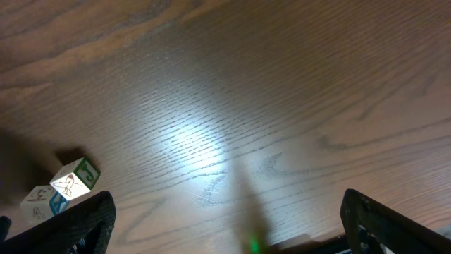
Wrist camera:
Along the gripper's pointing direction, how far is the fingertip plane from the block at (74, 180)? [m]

0.12

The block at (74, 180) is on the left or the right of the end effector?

left

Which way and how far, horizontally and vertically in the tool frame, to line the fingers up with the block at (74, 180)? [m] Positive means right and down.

[-0.16, 0.08]

